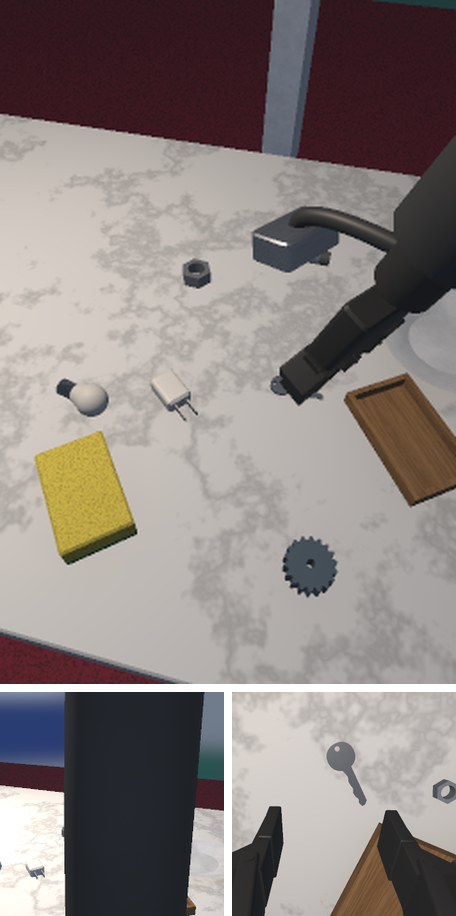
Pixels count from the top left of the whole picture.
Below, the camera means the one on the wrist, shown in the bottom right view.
The nut seen at [451, 794], relative to the gripper: left side or right side? Answer in a sentence.

I'd say right.

The key seen at [344, 765], relative to the gripper: left side or right side? Answer in a sentence.

I'd say right.

From the tips of the fingers, how far forward along the approach axis is the key seen at [344, 765]? Tell me briefly.

Something like 6.5 cm.

Quick one: in the hand's frame, is the key seen at [344, 765] up or down from the tool line, and how far? Tell me briefly.

Roughly 1.3 cm up.

